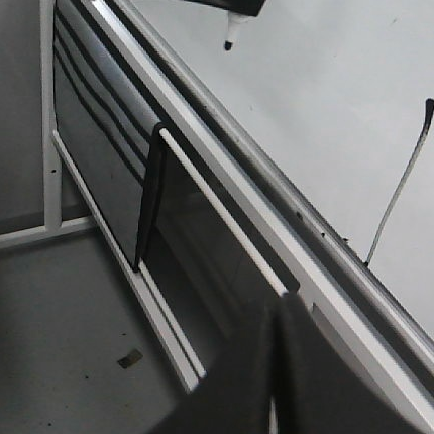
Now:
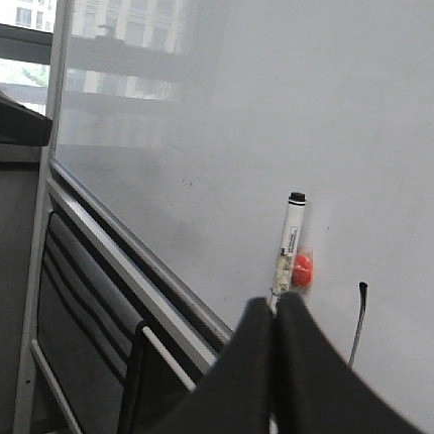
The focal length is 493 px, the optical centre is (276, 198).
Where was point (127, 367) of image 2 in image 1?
[146, 169]
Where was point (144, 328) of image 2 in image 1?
[162, 130]
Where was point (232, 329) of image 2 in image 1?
[256, 141]
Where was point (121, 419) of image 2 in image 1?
[142, 217]
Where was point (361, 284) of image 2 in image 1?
[429, 100]
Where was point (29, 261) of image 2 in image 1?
[40, 47]
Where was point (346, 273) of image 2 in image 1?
[412, 83]
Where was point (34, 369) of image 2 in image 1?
[58, 160]
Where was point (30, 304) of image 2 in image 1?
[47, 94]
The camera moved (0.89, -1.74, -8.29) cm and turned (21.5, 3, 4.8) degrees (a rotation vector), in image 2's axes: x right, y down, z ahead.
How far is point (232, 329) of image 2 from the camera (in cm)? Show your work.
In image 1: (256, 141)
Lens distortion: small
With the camera's turn undone = (256, 141) rotated by (-21.5, -3, -4.8) degrees = (232, 332)
Parallax in y = 332 - 329 = 3 px, too small to triangulate
Estimated depth ≈ 52.7 cm
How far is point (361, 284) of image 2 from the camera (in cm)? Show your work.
In image 1: (429, 100)
Lens distortion: small
With the camera's turn undone = (429, 100) rotated by (-21.5, -3, -4.8) degrees = (399, 276)
Parallax in x = 399 - 361 = 38 px
Pixels from centre = 399 - 276 = 123 px
Depth = (focal length × move right - pixels from centre × move ahead) / parallax = (493 × 0.89 - 123 × (-8.29)) / 38 = (438.77 - (-1019.67)) / 38 = 1458.44 / 38 = 38.4 cm
